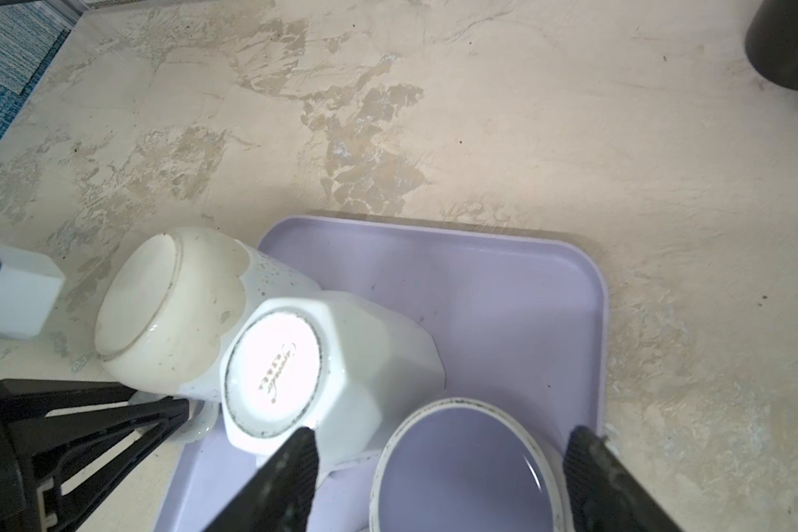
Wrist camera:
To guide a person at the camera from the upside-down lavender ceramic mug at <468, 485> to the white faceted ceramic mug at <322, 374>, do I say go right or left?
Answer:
left
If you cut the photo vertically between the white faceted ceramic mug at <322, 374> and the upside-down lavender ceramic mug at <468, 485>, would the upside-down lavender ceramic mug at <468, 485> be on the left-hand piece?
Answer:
no
